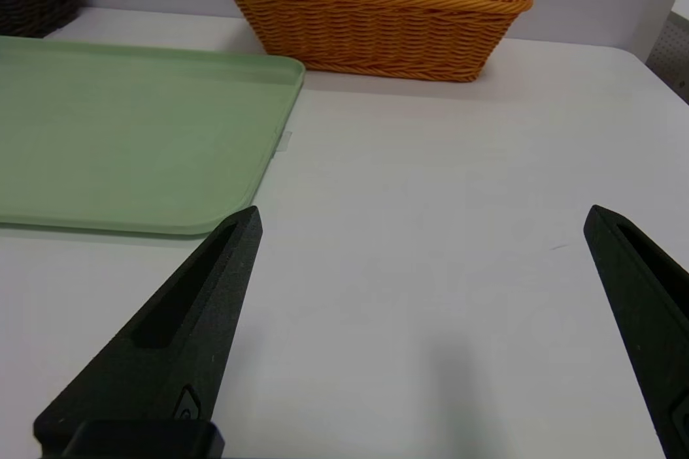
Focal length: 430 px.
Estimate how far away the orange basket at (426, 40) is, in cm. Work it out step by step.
Real span ~ 23.8 cm
Opposite edges: (260, 40), (499, 40)
Span in the image = 499 - 260 = 239 px
Depth = focal length * real span / span in the image = 430 * 23.8 / 239 = 42.8 cm
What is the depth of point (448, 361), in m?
0.208
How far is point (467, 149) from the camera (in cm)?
35.5
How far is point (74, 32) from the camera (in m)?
0.490
